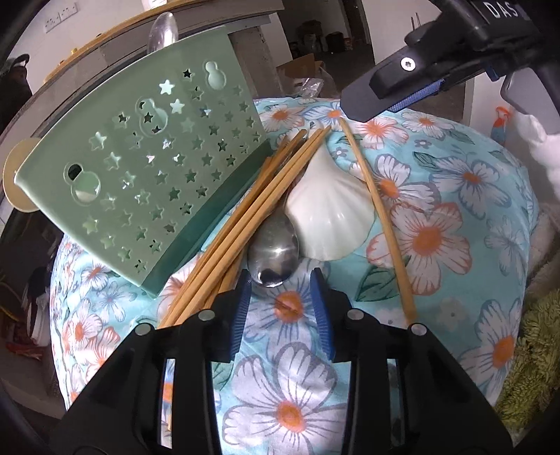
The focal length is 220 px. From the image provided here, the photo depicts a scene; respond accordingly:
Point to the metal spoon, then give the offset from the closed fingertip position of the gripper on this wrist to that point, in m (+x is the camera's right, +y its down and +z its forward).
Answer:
(274,254), offset (-0.004, -0.015, 0.000)

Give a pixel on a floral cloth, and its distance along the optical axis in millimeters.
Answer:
(438, 245), 104 millimeters

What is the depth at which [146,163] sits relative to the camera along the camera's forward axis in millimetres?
115

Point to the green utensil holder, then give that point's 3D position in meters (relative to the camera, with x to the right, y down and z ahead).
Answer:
(140, 175), at (-0.090, -0.030, 0.114)

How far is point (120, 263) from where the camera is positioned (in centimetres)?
11.4

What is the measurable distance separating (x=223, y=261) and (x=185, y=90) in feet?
0.397

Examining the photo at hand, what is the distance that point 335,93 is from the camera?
130.9cm

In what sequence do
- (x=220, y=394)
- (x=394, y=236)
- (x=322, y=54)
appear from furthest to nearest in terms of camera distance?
1. (x=322, y=54)
2. (x=394, y=236)
3. (x=220, y=394)

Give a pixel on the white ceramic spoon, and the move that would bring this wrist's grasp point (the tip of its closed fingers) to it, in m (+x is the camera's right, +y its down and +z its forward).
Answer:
(329, 217), offset (0.030, -0.038, 0.003)

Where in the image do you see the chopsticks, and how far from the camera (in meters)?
(245,228), 0.147 meters

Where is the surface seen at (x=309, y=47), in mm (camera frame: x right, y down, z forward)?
(547, -3491, 3193)

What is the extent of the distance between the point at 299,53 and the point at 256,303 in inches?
181.12

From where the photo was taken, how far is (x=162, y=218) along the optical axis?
0.137 m

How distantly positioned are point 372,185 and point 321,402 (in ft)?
0.457

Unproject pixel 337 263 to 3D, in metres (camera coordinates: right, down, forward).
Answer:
(0.033, 0.024, 0.123)

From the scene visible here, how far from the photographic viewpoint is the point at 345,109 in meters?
0.086

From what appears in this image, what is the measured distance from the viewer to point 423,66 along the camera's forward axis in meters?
0.049

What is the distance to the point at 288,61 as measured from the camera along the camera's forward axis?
1302 millimetres

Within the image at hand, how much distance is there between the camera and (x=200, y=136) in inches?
5.63

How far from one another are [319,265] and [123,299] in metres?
0.170

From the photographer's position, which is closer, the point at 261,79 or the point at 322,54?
the point at 261,79
